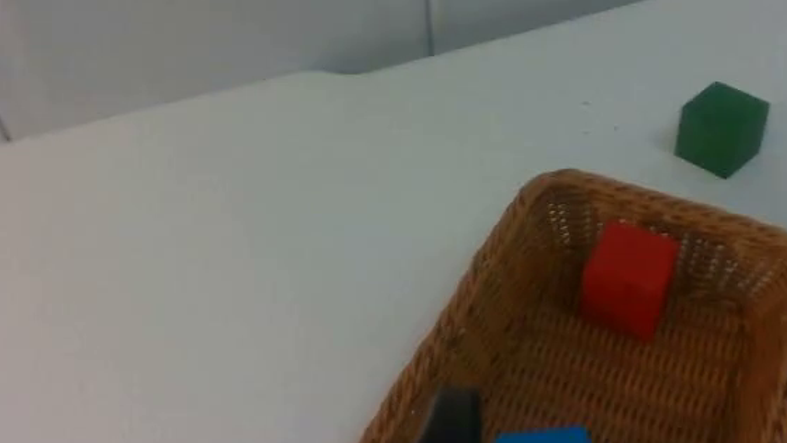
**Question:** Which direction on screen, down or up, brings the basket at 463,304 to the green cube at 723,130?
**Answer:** up

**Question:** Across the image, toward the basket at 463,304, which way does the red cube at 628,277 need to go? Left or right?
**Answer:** left

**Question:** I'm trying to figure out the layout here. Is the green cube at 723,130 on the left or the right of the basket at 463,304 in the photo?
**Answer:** right

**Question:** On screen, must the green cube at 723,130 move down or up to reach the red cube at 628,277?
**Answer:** down

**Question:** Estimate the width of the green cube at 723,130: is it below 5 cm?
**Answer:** No.

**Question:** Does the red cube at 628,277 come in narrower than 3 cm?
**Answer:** No.

